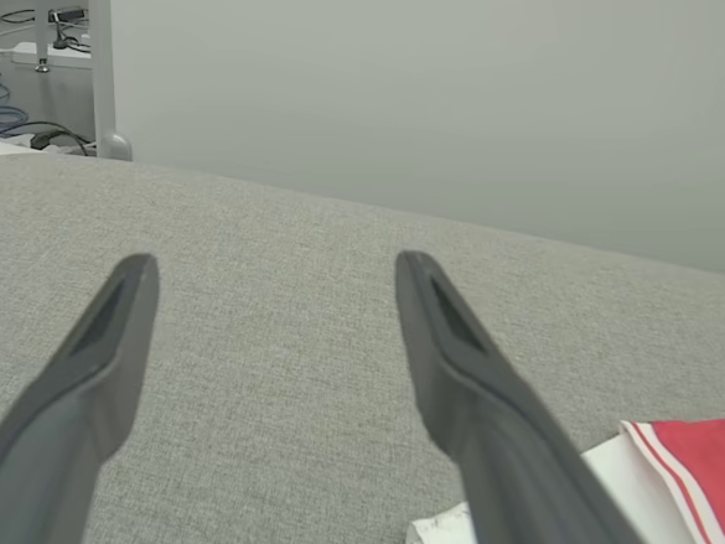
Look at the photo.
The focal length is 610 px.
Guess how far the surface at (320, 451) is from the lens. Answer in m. 0.270 metres
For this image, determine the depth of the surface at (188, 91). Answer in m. 0.677 metres
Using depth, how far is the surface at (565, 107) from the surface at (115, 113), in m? 0.513 metres
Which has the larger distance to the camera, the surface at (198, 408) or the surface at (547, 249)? the surface at (547, 249)
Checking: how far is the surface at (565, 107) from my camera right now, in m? 0.635 metres
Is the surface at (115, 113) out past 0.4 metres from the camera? yep
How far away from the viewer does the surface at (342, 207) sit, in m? 0.462 metres
